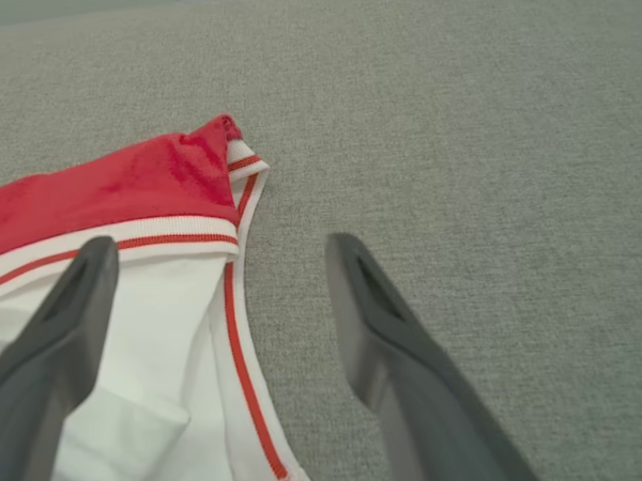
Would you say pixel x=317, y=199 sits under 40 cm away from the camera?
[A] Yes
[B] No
[A] Yes
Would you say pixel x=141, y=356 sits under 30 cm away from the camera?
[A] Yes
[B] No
[A] Yes
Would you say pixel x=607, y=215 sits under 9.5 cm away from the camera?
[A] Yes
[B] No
[B] No
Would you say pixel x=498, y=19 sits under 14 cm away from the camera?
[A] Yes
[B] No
[B] No
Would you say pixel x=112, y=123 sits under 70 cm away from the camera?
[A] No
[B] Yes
[B] Yes
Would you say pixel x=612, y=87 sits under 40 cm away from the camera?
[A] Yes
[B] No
[A] Yes
